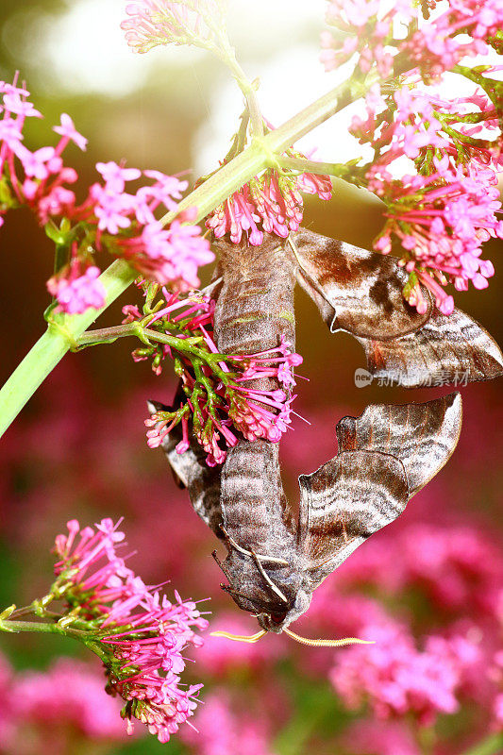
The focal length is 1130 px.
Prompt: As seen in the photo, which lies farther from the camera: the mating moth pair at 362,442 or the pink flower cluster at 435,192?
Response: The mating moth pair

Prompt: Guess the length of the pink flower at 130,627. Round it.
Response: About 4 centimetres

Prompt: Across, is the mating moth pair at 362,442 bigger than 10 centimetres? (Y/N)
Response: N

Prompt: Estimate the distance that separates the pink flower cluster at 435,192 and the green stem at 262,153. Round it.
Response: About 3 centimetres

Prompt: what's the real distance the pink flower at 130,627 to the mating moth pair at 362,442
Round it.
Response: About 6 centimetres

